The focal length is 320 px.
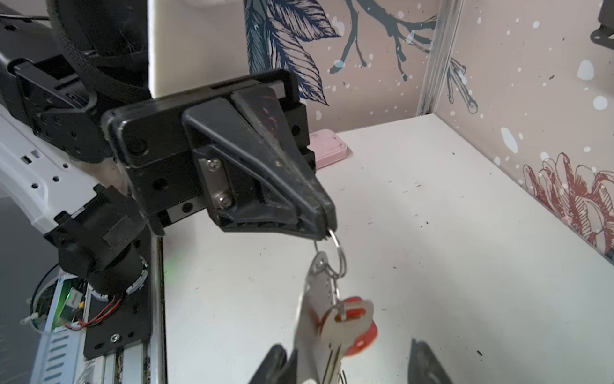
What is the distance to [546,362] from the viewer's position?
398 millimetres

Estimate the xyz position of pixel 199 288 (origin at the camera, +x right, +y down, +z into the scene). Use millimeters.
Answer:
(-154, 133, 504)

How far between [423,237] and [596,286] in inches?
11.39

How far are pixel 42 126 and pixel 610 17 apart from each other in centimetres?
60.1

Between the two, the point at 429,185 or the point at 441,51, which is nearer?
the point at 429,185

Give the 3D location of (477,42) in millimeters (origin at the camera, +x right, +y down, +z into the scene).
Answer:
(420, -343, 708)

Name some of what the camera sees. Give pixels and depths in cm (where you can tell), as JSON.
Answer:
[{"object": "red-orange tag", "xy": [362, 342], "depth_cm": 14.3}, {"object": "keyring", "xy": [315, 339]}, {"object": "small metal ring", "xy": [336, 252]}]

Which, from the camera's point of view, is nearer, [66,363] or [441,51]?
[66,363]

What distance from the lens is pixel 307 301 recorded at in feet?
0.41

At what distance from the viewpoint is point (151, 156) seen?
0.501ft

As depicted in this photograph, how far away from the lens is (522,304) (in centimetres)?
45.6

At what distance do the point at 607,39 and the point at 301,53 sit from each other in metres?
0.55

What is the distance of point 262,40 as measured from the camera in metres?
0.68

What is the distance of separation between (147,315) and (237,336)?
0.410ft

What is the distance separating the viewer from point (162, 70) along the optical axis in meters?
0.16

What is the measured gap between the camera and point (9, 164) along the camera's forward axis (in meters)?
0.36

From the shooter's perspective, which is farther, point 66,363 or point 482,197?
point 482,197

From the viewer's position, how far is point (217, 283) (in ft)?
1.67
